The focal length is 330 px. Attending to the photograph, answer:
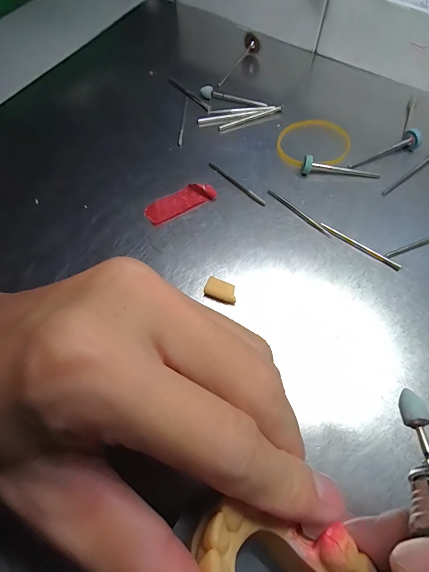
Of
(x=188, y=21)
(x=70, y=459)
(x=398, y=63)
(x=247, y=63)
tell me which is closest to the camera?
(x=70, y=459)

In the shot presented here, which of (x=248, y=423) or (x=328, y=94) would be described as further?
(x=328, y=94)

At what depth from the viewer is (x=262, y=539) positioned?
3.81 inches

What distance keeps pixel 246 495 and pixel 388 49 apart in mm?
274

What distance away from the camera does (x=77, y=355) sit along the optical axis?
61 mm

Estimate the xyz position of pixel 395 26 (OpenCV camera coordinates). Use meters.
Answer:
(0.114, -0.164, 0.209)

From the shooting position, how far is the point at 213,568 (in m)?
0.076

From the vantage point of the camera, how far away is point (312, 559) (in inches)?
3.51

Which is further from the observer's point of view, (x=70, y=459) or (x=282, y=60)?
(x=282, y=60)

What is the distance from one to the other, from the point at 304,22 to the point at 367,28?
43 mm

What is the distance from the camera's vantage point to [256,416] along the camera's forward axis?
8.6 centimetres

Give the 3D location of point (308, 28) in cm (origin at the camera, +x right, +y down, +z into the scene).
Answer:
(6.7, -18.4, 23.6)

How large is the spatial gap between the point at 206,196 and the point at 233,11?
0.188 m

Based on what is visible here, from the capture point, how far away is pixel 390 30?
21.2cm

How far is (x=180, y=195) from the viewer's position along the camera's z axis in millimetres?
181

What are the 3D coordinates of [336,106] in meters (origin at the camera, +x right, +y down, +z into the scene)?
(0.098, -0.144, 0.266)

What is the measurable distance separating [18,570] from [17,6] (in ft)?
1.298

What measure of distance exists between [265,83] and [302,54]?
31mm

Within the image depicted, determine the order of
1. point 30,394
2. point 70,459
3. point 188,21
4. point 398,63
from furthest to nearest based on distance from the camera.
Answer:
1. point 188,21
2. point 398,63
3. point 70,459
4. point 30,394

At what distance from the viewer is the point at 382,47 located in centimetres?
22.2

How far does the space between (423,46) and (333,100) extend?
2.64 inches

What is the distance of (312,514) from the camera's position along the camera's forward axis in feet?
0.276
